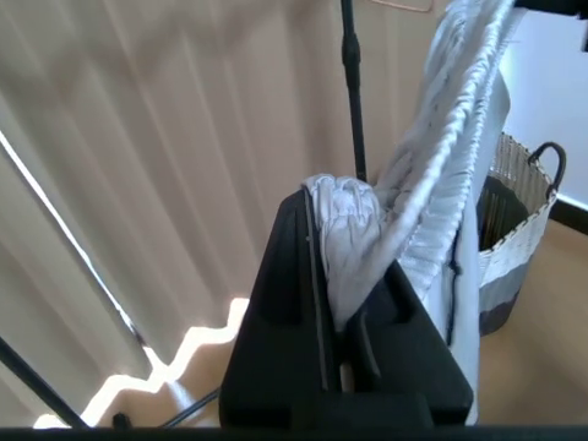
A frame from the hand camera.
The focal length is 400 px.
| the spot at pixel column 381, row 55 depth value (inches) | 43.3 |
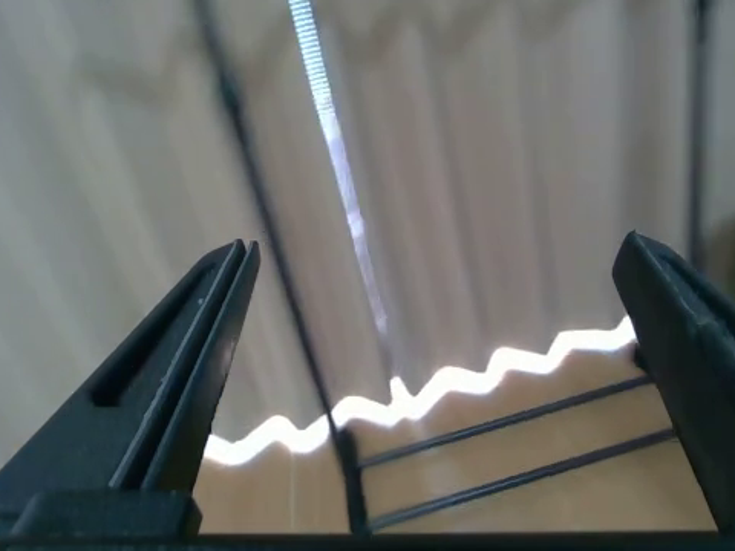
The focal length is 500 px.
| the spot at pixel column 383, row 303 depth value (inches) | 44.5 |
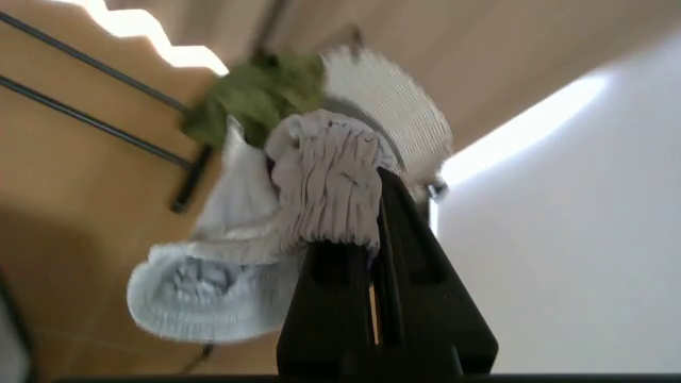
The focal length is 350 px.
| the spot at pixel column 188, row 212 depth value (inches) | 33.2 |
